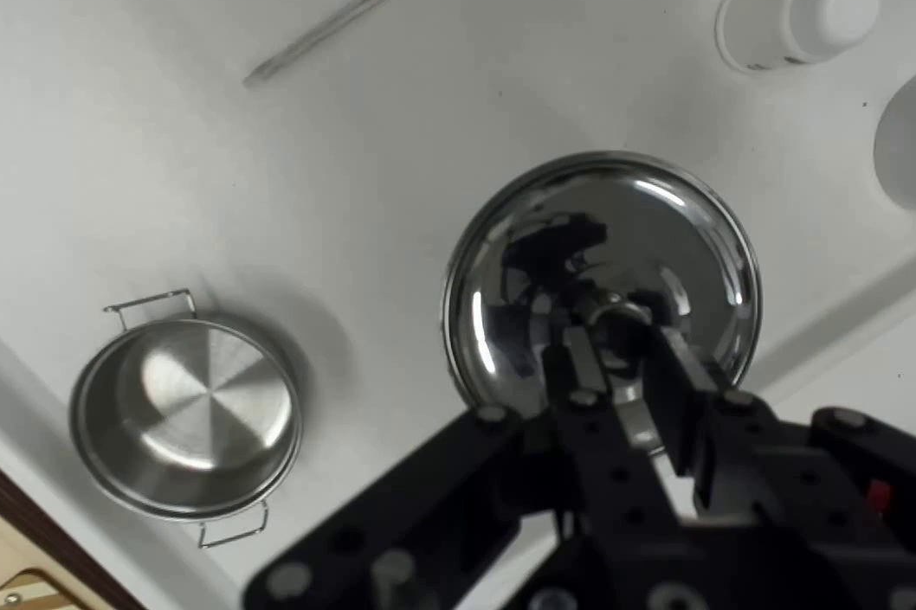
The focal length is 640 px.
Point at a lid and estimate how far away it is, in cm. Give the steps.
Location: (608, 234)
Endpoints: (443, 304), (752, 251)
Apparent size = sqrt((752 - 443)**2 + (304 - 251)**2) = 314 px
True size ~ 9.3 cm
Depth = focal length * true size / apparent size = 640 * 9.3 / 314 = 19.0 cm
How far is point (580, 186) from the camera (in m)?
0.183
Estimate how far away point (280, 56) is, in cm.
28.8
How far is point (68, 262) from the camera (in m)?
0.297
